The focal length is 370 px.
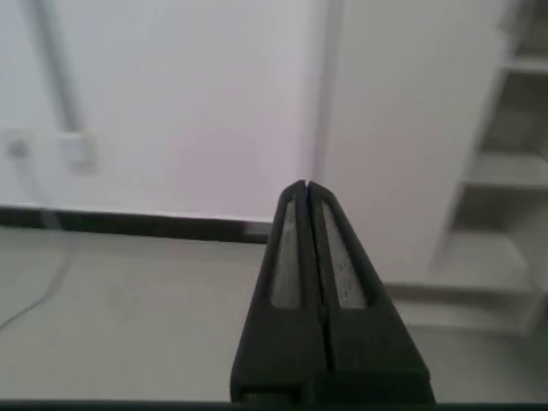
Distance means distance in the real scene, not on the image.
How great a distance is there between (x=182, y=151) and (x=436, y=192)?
533 mm

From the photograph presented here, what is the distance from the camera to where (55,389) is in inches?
24.76

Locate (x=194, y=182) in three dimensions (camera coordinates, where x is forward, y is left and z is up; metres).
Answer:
(0.878, 0.186, 0.054)

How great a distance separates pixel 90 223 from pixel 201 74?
18.84 inches

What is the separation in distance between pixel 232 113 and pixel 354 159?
33.5 cm

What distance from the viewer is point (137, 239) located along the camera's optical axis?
95.1 centimetres

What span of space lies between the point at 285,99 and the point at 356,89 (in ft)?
0.945

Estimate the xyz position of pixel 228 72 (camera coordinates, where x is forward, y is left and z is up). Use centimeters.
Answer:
(74.8, 9.1, 26.3)

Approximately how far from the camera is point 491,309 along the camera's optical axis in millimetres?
793

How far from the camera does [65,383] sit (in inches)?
25.25

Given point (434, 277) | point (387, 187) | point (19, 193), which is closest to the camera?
point (387, 187)

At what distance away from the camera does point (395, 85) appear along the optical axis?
1.632 ft

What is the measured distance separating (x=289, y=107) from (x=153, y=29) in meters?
0.299

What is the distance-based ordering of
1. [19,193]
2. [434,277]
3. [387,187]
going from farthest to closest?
1. [19,193]
2. [434,277]
3. [387,187]

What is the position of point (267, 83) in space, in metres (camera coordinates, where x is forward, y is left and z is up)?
(0.756, 0.014, 0.243)

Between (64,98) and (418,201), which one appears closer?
(418,201)

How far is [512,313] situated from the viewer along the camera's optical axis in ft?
2.555

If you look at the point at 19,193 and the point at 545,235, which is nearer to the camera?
the point at 545,235

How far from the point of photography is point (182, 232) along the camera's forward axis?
3.084 feet

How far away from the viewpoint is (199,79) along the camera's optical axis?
0.758 m

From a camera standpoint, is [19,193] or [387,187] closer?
[387,187]

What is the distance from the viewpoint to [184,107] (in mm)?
789

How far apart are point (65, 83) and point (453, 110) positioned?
728mm
